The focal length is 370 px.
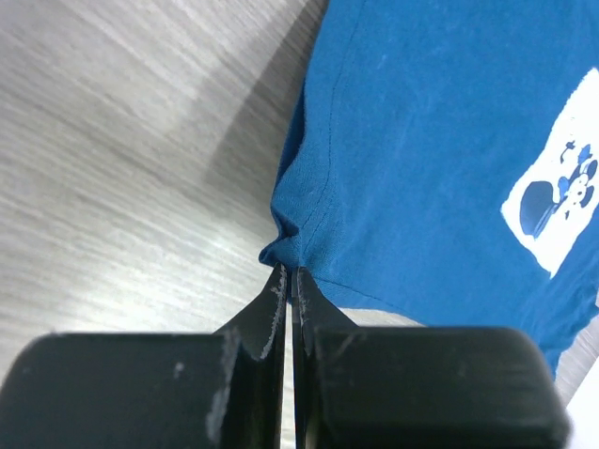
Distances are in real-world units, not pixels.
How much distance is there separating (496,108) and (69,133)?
288mm

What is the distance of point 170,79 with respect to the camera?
0.171 m

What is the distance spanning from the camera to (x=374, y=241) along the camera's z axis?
0.275m

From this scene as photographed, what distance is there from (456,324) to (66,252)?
1.092 ft

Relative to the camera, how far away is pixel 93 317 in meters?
0.186

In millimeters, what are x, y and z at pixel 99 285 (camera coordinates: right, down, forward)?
(-100, 30, 183)

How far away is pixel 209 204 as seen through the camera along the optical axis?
0.200 meters

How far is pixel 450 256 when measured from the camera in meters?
0.323

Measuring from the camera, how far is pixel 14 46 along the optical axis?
0.140 metres

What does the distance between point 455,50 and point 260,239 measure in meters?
0.184

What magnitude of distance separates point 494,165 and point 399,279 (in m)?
0.125

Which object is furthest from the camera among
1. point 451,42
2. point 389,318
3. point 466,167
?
point 389,318

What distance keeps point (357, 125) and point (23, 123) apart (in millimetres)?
174

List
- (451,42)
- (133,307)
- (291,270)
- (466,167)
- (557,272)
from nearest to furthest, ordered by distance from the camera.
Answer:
(291,270), (133,307), (451,42), (466,167), (557,272)

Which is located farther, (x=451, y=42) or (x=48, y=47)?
(x=451, y=42)

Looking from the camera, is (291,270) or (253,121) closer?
(291,270)

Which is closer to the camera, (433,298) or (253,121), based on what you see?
(253,121)

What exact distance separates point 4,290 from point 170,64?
0.415 feet

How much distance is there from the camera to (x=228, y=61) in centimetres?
18.2

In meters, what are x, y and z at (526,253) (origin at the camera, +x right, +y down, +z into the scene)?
(0.234, 0.030, 0.378)

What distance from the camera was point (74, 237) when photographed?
171mm

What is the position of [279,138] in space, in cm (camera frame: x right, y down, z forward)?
(-1.1, -4.9, 21.0)

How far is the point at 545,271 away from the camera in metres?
0.415
